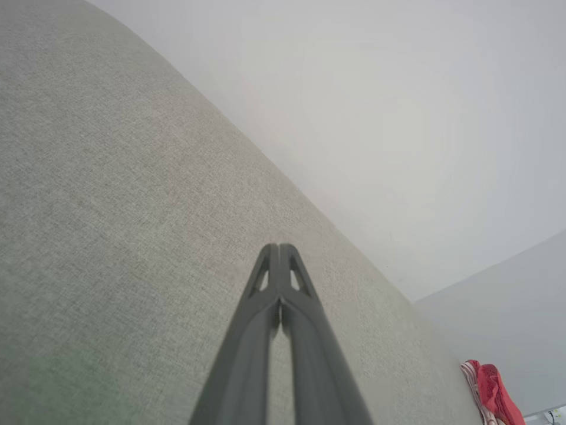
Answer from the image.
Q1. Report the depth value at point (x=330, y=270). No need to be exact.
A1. roughly 33 centimetres

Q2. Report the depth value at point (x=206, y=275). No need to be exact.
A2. roughly 21 centimetres

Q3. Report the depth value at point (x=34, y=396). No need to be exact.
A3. roughly 13 centimetres

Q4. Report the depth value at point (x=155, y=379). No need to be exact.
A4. roughly 16 centimetres

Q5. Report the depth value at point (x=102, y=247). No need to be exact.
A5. roughly 18 centimetres

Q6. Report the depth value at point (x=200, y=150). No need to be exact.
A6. roughly 30 centimetres

